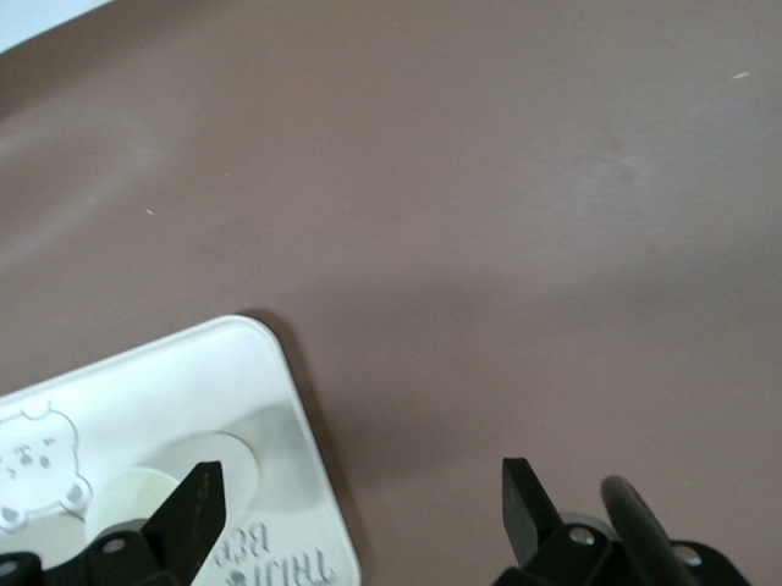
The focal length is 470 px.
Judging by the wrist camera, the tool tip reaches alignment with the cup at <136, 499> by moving down.
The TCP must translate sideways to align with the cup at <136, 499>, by 6 in left.
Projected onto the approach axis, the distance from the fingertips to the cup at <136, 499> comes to 4 in.
